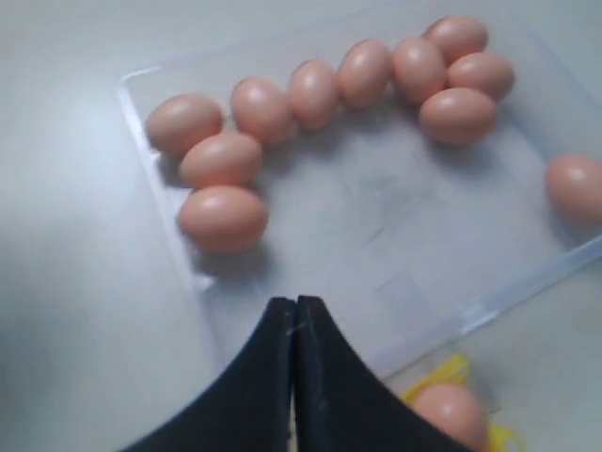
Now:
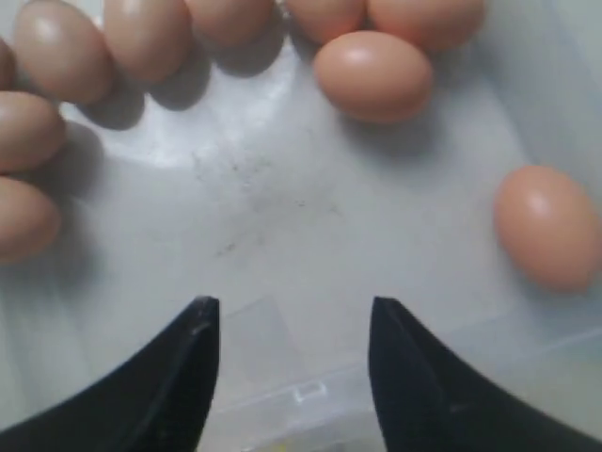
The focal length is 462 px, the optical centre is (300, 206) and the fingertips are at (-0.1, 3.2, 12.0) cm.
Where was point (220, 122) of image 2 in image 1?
[354, 158]
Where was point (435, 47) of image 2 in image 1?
[493, 95]
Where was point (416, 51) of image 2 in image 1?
[485, 95]
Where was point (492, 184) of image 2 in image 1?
[532, 179]
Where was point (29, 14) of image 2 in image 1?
[243, 87]
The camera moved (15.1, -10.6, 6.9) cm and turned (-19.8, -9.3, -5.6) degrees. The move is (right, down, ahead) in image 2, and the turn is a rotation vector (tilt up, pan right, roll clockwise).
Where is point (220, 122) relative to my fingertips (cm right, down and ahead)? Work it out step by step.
Match in image 1: (354, 158)
Lens distortion: small
Without the rotation = (354, 158) rotated by (19.8, 9.3, 5.6) degrees = (456, -11)
Disparity in x = 456 - 220 = 236 px
Pixels from centre = 456 - 300 = 156 px
Depth = (focal length * move right - pixels from centre * move ahead) / disparity = (462 * 15.1 - 156 * 6.9) / 236 = (6976.2 - 1076.4) / 236 = 5899.8 / 236 = 25.0 cm
Right of the camera = (x - centre x) * depth / focal length = (220 - 300) * 25.0 / 462 = -4.3 cm
Down from the camera = (y - centre y) * depth / focal length = (122 - 206) * 25.0 / 462 = -4.5 cm
From the fingertips = (right, down, depth) - fingertips = (-4.3, -4.5, 25.0) - (-0.1, 3.2, 12.0) = (-4.2, -7.7, 13.0) cm
If I closed now, would that point be between the fingertips? no
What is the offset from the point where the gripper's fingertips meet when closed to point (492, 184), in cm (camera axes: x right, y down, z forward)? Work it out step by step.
Match in image 1: (532, 179)
Lens distortion: small
Without the rotation = (532, 179) rotated by (19.8, 9.3, 5.6) degrees = (671, 28)
Disparity in x = 671 - 492 = 179 px
Pixels from centre = 671 - 300 = 371 px
Depth = (focal length * move right - pixels from centre * move ahead) / disparity = (462 * 15.1 - 371 * 6.9) / 179 = (6976.2 - 2559.9) / 179 = 4416.3 / 179 = 24.7 cm
Right of the camera = (x - centre x) * depth / focal length = (492 - 300) * 24.7 / 462 = 10.3 cm
Down from the camera = (y - centre y) * depth / focal length = (184 - 206) * 24.7 / 462 = -1.2 cm
From the fingertips = (right, down, depth) - fingertips = (10.3, -1.2, 24.7) - (-0.1, 3.2, 12.0) = (10.4, -4.4, 12.7) cm
If I closed now, would that point be between the fingertips? no
